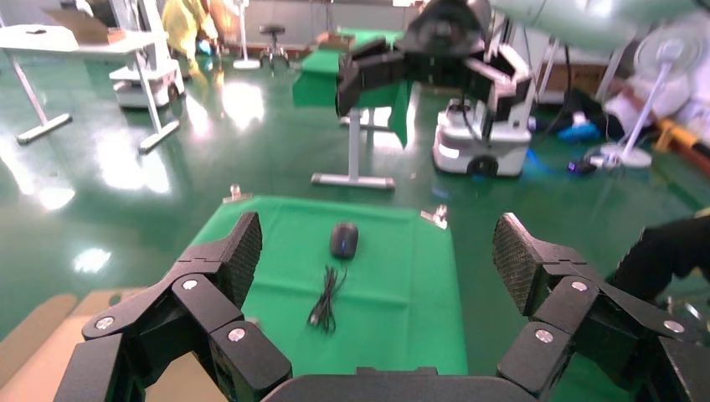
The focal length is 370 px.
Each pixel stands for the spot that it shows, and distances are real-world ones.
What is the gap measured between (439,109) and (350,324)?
315.0 cm

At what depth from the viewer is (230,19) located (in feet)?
14.90

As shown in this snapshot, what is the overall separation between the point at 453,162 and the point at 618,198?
3.453 ft

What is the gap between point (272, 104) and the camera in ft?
11.37

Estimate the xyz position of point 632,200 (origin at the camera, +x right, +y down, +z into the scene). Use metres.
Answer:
(1.734, -0.031, 2.262)

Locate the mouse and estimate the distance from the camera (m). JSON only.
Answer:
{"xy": [344, 239], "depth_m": 0.791}

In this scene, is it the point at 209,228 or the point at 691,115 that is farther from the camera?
the point at 691,115

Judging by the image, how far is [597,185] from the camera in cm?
240.0

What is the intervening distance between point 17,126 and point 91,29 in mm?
1229

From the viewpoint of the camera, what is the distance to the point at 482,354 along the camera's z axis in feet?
4.56

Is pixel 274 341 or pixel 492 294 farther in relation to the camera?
pixel 492 294

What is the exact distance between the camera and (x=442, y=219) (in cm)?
90.9

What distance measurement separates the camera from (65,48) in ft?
7.58

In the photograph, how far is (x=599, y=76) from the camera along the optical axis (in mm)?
3164

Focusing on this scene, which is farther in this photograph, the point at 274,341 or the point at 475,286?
the point at 475,286

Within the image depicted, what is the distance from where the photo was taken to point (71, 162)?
96.94 inches

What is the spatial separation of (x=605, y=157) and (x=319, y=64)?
2155 millimetres

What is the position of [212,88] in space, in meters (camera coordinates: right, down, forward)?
(-1.502, -1.227, 3.798)
